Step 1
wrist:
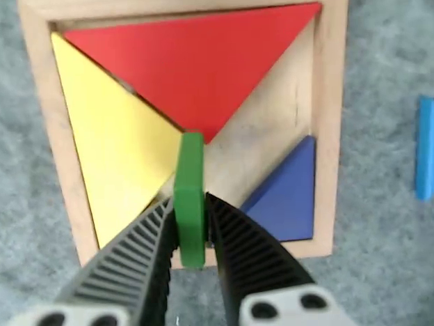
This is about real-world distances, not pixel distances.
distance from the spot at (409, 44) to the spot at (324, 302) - 5 inches.
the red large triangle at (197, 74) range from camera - 5 inches.
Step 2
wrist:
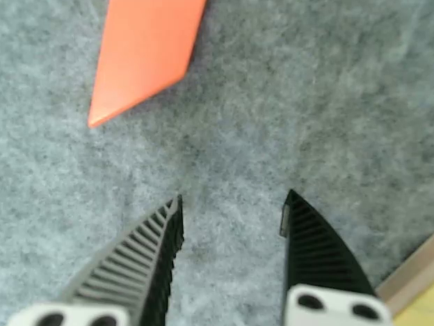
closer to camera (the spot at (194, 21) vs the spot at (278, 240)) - The spot at (194, 21).
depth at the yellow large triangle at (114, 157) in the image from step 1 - 5 inches.
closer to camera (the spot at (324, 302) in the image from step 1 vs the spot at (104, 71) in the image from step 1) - The spot at (324, 302) in the image from step 1.
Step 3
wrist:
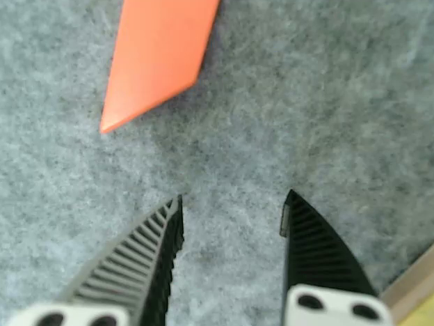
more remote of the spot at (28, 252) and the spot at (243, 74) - The spot at (28, 252).
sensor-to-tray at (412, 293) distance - 5 inches.
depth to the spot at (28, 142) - 4 inches.
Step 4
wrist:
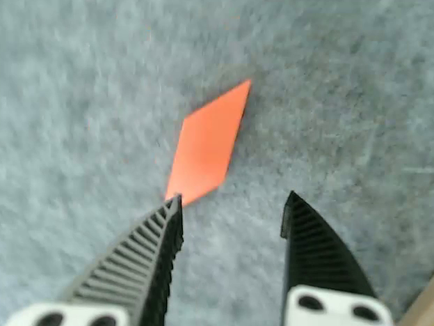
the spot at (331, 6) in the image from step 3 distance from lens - 4 inches.
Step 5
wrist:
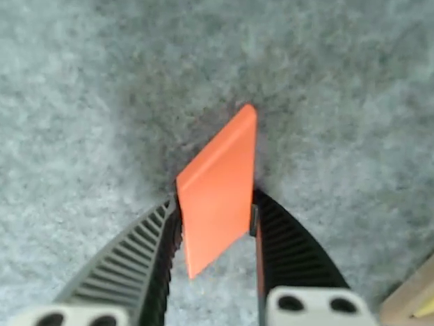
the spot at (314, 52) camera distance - 3 inches.
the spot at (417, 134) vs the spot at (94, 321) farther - The spot at (417, 134).
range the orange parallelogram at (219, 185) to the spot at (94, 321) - 2 inches.
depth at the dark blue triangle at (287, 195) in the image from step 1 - 6 inches.
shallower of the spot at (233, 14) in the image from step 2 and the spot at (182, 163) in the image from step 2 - The spot at (233, 14) in the image from step 2.
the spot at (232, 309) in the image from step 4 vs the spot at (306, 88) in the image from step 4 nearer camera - The spot at (306, 88) in the image from step 4.
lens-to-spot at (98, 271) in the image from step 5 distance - 3 inches.
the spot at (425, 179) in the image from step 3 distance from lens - 5 inches.
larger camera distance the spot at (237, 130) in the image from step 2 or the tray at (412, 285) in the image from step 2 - The tray at (412, 285) in the image from step 2.
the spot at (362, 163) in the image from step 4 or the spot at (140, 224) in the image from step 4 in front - The spot at (140, 224) in the image from step 4.
